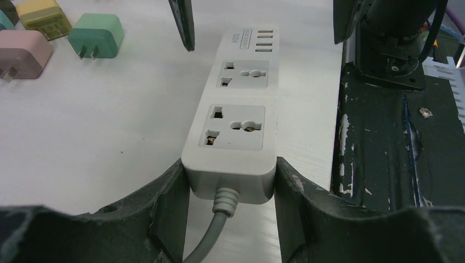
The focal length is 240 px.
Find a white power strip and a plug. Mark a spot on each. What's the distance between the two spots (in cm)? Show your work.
White power strip: at (228, 157), depth ≈ 11.8 cm
Plug: at (96, 35), depth ≈ 24.0 cm
Gap across the image ≈ 17.8 cm
Depth gap = 24.0 − 11.8 = 12.2 cm
Total distance = √(gap across the image² + depth gap²) = √(17.8² + 12.2²) = 21.6 cm
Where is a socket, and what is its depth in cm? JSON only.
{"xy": [234, 121], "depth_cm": 13.4}
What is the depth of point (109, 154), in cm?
19.6
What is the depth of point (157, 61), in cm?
26.0
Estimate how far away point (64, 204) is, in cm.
17.3
